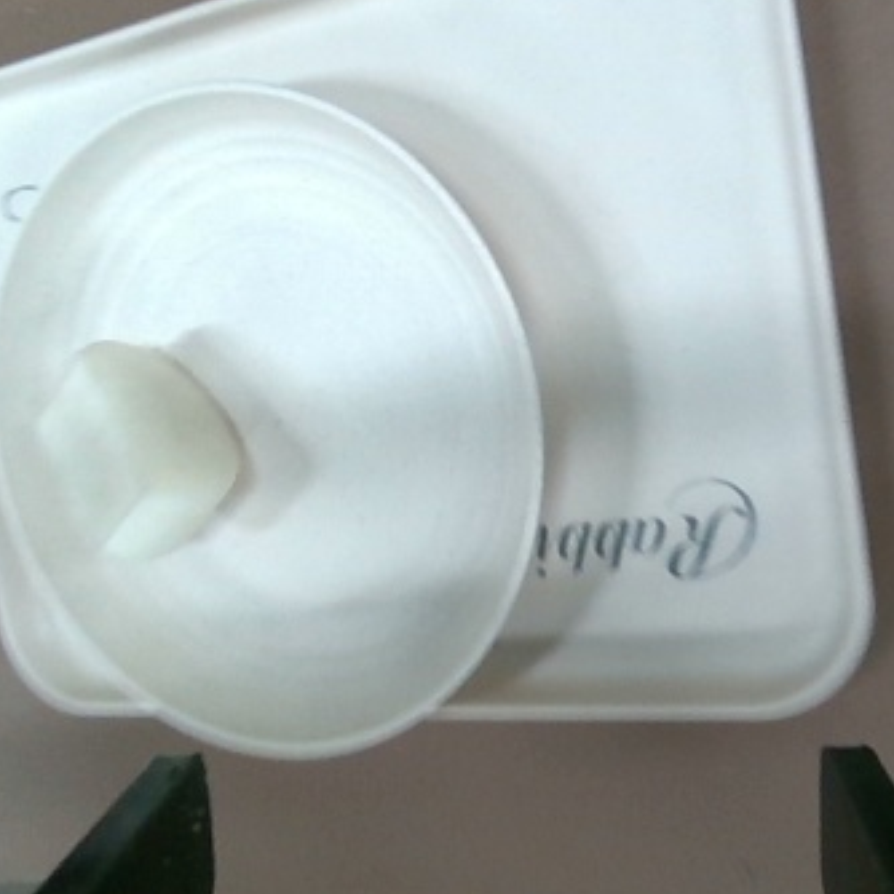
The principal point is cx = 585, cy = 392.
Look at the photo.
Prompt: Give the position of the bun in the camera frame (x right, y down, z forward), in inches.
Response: (-5.0, 0.6, 11.5)

